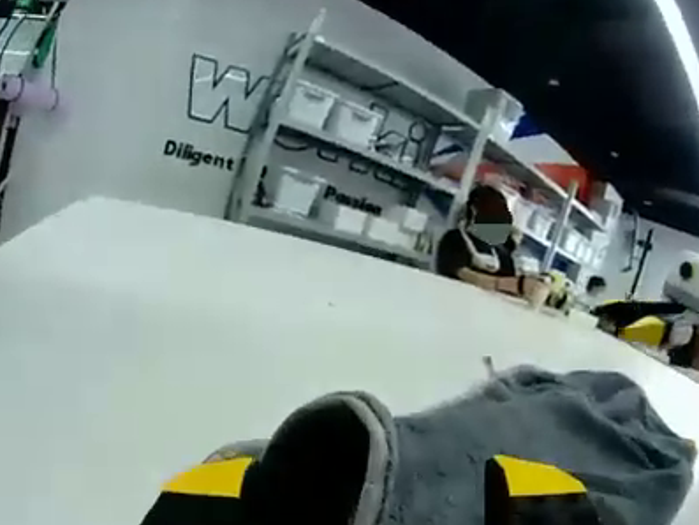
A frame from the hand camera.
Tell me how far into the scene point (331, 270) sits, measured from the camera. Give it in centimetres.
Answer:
approx. 81.9 cm
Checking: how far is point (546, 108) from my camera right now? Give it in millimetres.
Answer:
approx. 3439 mm
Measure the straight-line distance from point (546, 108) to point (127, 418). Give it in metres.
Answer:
approx. 4.360 m
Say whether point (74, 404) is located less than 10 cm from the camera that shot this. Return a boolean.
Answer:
false
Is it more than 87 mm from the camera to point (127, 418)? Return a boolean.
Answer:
true
